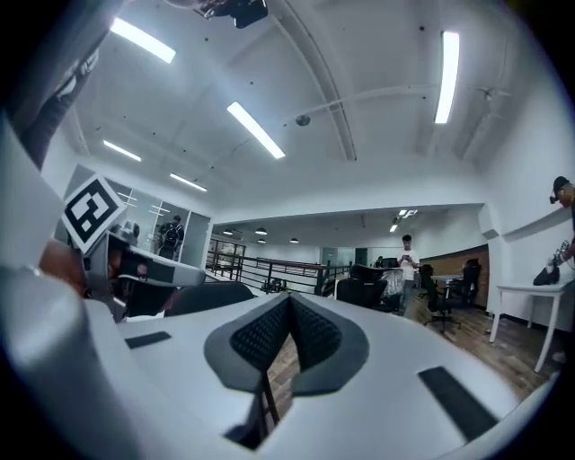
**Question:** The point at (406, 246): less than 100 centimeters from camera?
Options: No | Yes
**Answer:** No

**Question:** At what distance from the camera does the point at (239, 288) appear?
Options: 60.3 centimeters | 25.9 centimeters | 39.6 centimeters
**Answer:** 60.3 centimeters

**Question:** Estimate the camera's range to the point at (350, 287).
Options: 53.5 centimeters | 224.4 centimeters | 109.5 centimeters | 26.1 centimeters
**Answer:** 109.5 centimeters

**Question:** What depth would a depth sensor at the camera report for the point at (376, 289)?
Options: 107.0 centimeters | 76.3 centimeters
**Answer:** 107.0 centimeters

